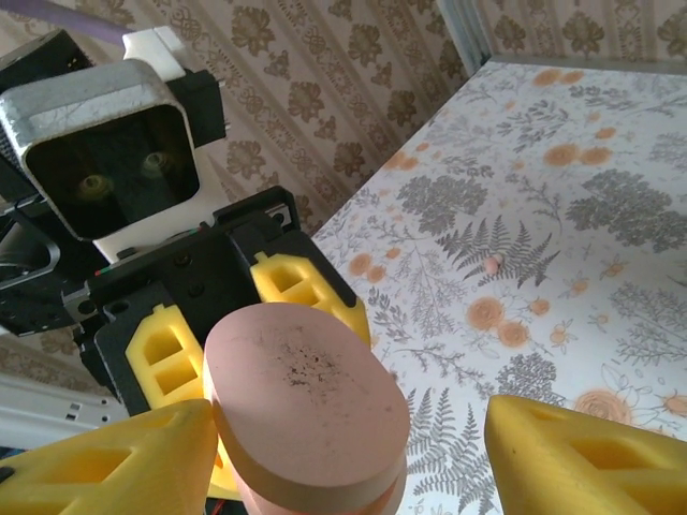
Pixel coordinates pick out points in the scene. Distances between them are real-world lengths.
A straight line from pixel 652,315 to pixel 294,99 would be 0.583 metres long.
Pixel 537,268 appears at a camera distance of 0.460 metres.
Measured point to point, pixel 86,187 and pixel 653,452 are 0.140 metres apart.
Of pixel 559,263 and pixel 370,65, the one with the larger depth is pixel 370,65.
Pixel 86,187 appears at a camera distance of 0.115 metres.
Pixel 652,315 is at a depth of 0.370 metres.
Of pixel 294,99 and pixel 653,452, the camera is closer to pixel 653,452.
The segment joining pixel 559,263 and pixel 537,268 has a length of 0.023 metres.
